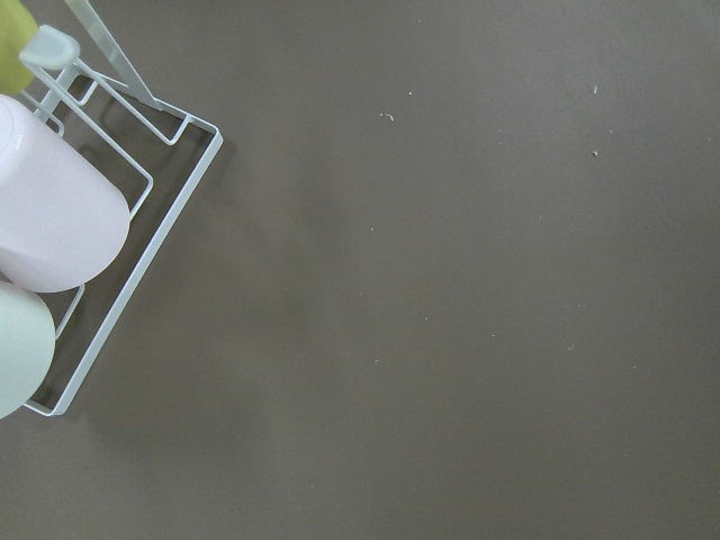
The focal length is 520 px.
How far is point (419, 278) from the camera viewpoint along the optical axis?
0.379 metres

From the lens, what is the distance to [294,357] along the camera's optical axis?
14.34 inches

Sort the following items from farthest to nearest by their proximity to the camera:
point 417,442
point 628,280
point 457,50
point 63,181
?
1. point 457,50
2. point 628,280
3. point 417,442
4. point 63,181

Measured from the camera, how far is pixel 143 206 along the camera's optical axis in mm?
386

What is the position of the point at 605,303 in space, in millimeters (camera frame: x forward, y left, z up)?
(377, -177, -22)

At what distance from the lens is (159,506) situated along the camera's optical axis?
0.341m

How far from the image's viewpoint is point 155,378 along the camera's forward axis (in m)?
0.359

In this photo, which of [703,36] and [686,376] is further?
[703,36]

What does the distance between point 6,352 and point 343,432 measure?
7.94 inches

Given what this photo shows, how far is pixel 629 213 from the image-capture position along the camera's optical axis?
15.47 inches

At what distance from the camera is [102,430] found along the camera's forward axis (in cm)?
35.1

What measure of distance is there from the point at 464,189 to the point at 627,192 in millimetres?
124

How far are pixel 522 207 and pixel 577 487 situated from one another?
0.199 meters

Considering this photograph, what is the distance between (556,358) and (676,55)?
0.272 metres

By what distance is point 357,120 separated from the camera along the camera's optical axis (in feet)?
1.331

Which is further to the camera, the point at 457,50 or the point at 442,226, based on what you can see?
the point at 457,50

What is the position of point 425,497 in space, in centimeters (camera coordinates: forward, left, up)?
(34.5, -4.3, -14.8)

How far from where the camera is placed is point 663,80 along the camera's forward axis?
0.419 metres

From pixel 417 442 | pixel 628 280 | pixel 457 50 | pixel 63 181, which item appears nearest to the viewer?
pixel 63 181

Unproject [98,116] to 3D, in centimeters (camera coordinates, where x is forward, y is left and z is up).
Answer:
(40.2, 20.2, 12.1)

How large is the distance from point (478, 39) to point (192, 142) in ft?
0.794

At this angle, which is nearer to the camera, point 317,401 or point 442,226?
point 317,401

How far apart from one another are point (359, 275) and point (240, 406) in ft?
0.403
